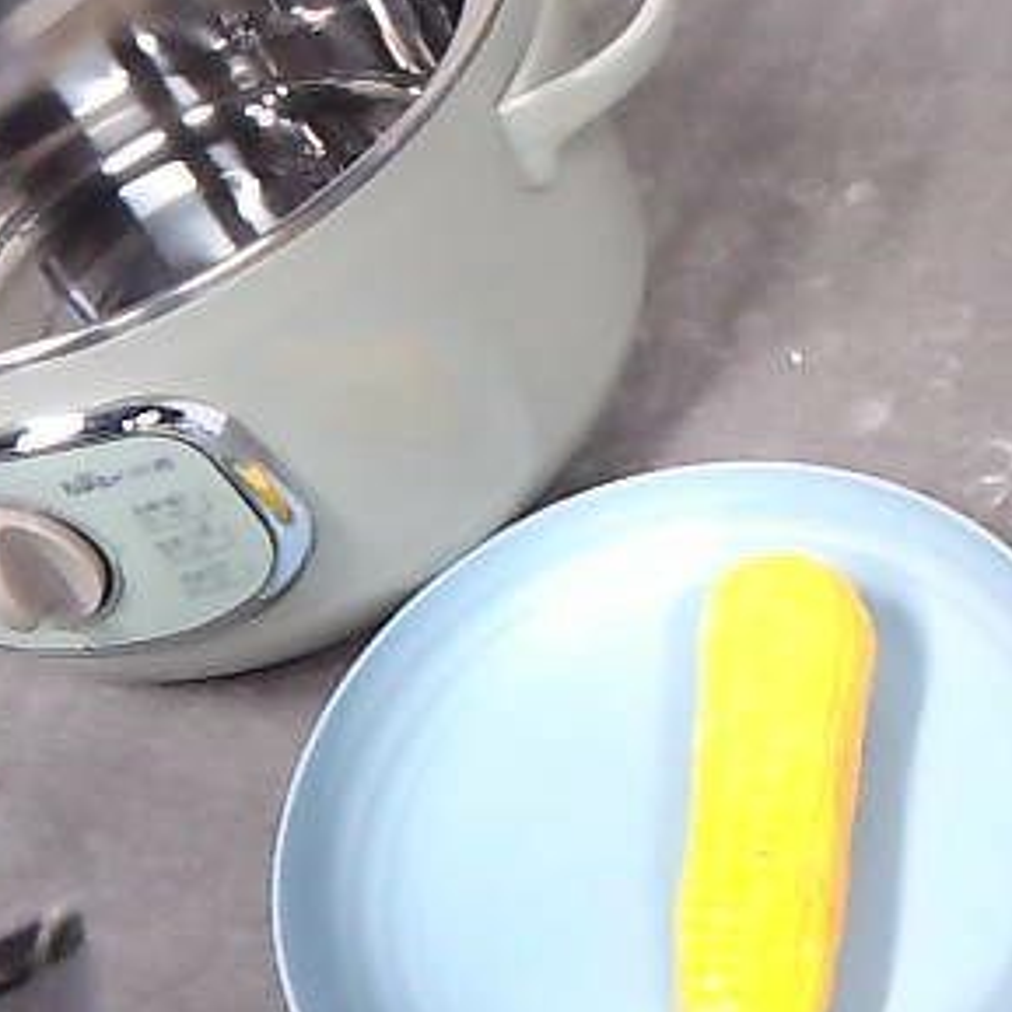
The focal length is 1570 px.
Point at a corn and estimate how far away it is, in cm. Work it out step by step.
Position in the image: (775, 824)
Endpoints: (687, 824), (854, 843)
Apparent size = √((854 - 687)² + (843 - 824)²) = 168 px
True size ≈ 3.7 cm
Distance = focal length · true size / apparent size = 1570 · 3.7 / 168 = 34.6 cm
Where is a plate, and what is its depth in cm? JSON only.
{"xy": [491, 870], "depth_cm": 38.8}
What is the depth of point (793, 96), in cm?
54.4
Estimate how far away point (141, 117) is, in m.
0.50
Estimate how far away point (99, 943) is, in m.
0.41
